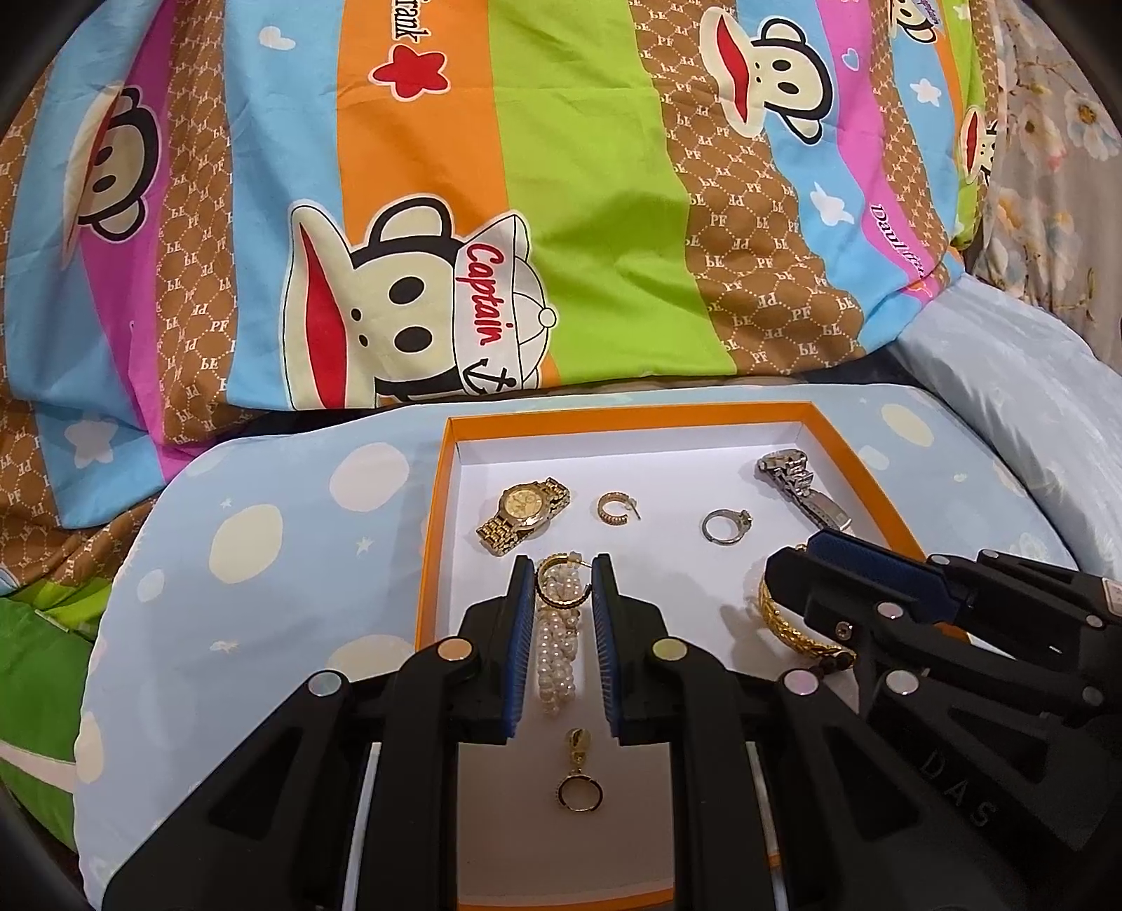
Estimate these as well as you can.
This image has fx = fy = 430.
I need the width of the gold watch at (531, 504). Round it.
Around 2 centimeters
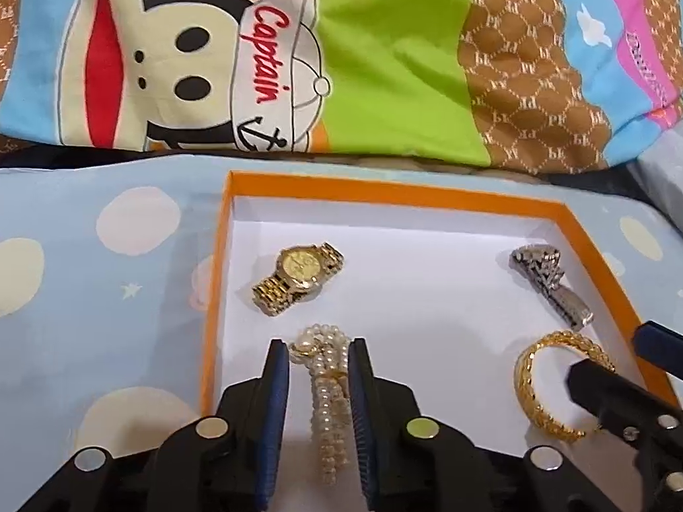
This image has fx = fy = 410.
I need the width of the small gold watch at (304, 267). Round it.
Around 2 centimeters
